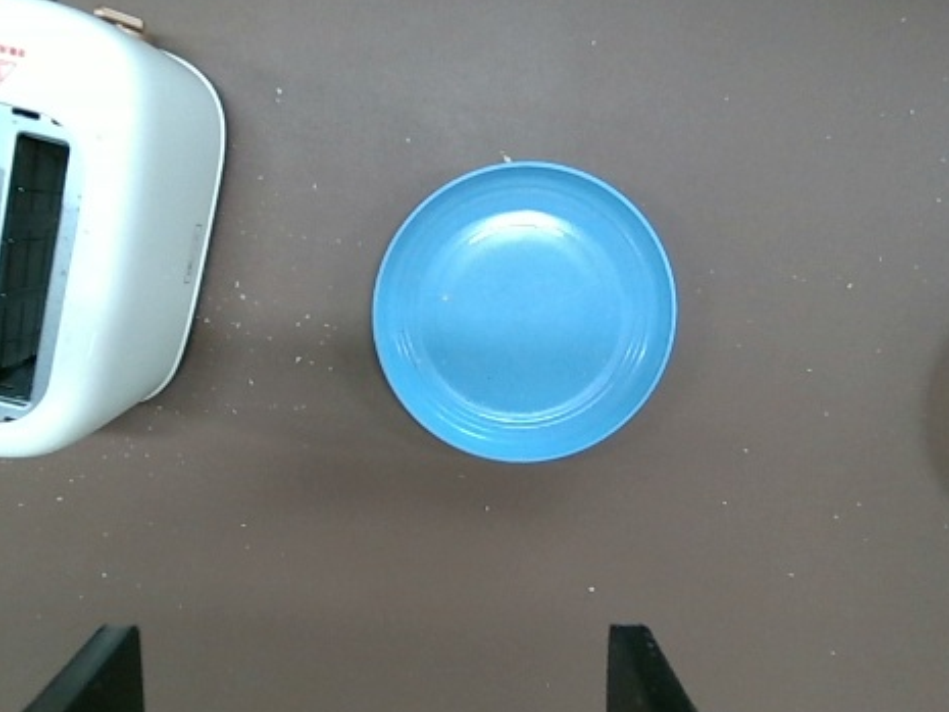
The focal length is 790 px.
Q: Does the blue plate @ (x=527, y=309) stretch wider than 40 cm? (yes/no)
A: No.
Q: Tell me the distance between the toaster @ (x=96, y=131) and the blue plate @ (x=527, y=309).
A: It comes to 28.9 cm.
Q: Can you see whether the toaster @ (x=96, y=131) or the blue plate @ (x=527, y=309) is farther from the camera?
A: The blue plate is farther.
